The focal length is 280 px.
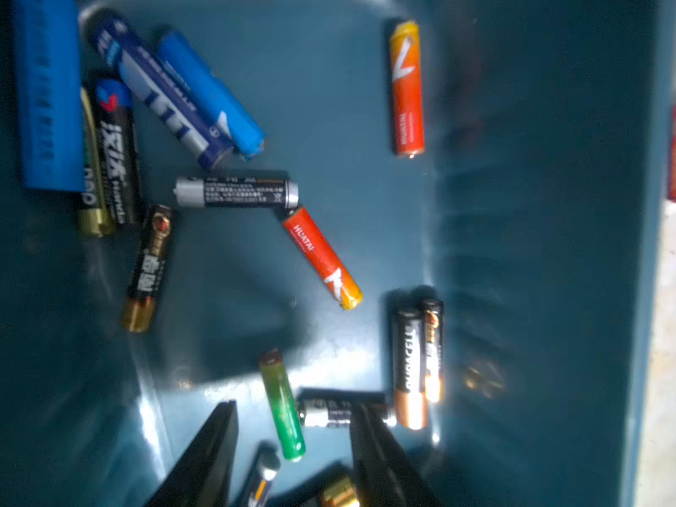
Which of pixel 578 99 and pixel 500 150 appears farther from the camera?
pixel 500 150

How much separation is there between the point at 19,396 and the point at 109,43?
96mm

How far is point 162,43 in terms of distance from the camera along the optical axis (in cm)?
8.5

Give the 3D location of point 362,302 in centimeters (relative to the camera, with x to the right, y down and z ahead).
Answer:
(1.0, 2.0, 12.7)

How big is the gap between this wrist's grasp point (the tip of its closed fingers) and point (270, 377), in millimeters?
23

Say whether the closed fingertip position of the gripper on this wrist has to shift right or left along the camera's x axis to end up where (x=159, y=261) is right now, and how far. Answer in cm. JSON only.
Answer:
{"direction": "left", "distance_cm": 5.1}

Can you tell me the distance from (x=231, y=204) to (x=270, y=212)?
16 mm

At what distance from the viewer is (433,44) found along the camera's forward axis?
0.384 ft

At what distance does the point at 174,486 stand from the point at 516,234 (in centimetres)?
12.2

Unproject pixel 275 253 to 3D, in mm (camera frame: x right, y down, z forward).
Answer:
(-26, 0, 112)

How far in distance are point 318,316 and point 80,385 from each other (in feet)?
0.279

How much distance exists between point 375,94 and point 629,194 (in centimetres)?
8.2

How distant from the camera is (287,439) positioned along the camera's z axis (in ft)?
0.380

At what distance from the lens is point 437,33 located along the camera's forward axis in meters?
0.115

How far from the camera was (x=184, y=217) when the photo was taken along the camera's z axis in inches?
3.91

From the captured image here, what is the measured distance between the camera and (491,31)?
103 millimetres

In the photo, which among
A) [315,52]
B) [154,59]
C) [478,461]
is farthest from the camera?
[478,461]

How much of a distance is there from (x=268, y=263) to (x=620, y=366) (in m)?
0.109

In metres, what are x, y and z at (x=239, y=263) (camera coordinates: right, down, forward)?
(-0.040, 0.004, 0.108)

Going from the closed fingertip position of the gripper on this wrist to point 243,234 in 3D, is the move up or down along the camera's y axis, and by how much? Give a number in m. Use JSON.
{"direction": "up", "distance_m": 0.058}

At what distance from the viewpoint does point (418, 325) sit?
4.95 inches

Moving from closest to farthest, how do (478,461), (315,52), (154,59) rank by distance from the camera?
(154,59), (315,52), (478,461)

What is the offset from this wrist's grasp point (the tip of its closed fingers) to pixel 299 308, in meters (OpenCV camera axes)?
(-0.004, -0.029, 0.024)

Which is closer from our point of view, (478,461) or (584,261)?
(584,261)

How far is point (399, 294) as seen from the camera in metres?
0.132

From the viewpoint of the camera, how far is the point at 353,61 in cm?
11.3

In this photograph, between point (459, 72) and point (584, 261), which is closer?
point (584, 261)
